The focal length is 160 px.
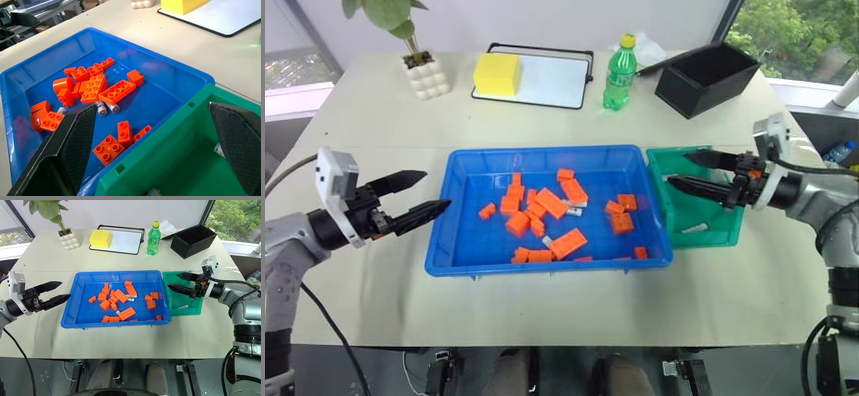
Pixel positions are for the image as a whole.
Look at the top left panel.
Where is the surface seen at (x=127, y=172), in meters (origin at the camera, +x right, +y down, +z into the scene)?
(-0.001, 0.058, 0.126)

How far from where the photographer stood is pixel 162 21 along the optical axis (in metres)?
0.474

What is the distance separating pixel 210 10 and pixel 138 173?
0.480 m

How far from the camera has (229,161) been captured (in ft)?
0.261

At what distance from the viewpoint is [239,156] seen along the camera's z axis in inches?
2.85

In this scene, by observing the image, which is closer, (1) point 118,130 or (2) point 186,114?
(2) point 186,114

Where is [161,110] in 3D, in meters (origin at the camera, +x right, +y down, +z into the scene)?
(0.048, 0.018, 0.238)

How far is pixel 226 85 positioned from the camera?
0.784 feet

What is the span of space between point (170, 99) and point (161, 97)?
0.047 ft

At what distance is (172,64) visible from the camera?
0.714 ft

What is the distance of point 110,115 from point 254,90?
0.702 ft

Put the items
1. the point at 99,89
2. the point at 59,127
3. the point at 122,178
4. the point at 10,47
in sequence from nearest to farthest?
the point at 59,127
the point at 122,178
the point at 99,89
the point at 10,47

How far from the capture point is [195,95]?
6.19 inches

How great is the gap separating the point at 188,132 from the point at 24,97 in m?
0.340

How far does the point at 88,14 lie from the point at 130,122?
25.92 inches

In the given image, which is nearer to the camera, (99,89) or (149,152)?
(149,152)

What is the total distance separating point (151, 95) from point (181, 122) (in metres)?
0.122

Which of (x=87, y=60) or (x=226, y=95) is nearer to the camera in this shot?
(x=226, y=95)

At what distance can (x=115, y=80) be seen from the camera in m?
0.318

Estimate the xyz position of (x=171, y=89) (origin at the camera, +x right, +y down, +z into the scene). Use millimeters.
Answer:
(66, -14, 250)

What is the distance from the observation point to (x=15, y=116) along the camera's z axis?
24.7 cm

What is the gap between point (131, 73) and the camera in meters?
0.299

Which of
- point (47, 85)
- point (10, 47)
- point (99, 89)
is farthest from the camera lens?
point (10, 47)
